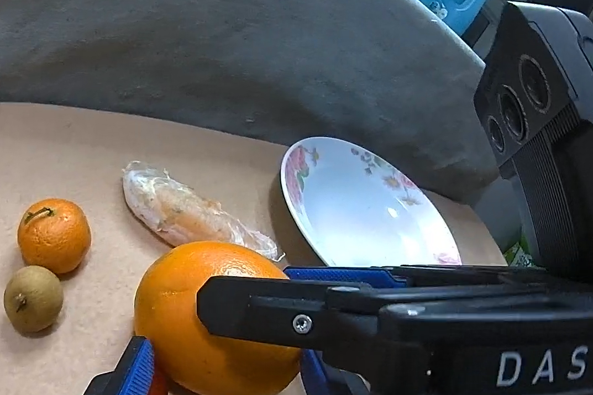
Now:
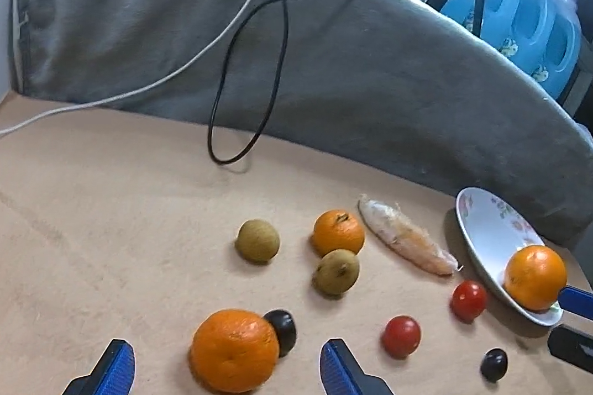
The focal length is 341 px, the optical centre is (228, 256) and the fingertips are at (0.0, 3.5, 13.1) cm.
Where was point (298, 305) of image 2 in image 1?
out of view
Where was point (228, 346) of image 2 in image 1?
out of view
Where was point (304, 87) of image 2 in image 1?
[59, 33]
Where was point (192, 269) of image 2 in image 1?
out of view
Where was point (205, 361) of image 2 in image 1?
out of view
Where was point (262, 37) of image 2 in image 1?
out of view
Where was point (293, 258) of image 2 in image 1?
out of view
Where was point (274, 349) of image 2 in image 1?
out of view
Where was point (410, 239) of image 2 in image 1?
[181, 225]
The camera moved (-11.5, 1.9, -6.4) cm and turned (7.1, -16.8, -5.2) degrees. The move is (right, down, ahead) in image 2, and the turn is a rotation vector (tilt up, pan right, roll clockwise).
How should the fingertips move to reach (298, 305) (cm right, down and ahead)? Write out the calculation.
In image 1: out of view, so can't triangulate
Depth by eye ≈ 20.0 cm
Right of the camera = (x - centre x) × depth / focal length = (298 - 228) × 20.0 / 341 = 4.1 cm
Down from the camera = (y - centre y) × depth / focal length = (305 - 256) × 20.0 / 341 = 2.9 cm
Offset = (right, down, depth) - fingertips = (4.1, 2.9, 20.0) - (0.0, 3.5, 13.1) = (4.1, -0.6, 6.9) cm
Between the fingers? no
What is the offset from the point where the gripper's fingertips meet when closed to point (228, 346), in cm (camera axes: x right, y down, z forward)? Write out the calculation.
In image 1: out of view, so can't triangulate
Depth by eye ≈ 14.3 cm
Right of the camera = (x - centre x) × depth / focal length = (228 - 228) × 14.3 / 341 = 0.0 cm
Down from the camera = (y - centre y) × depth / focal length = (346 - 256) × 14.3 / 341 = 3.8 cm
Offset = (right, down, depth) - fingertips = (0.0, 3.8, 14.3) - (0.0, 3.5, 13.1) = (0.0, 0.3, 1.2) cm
Between the fingers? maybe
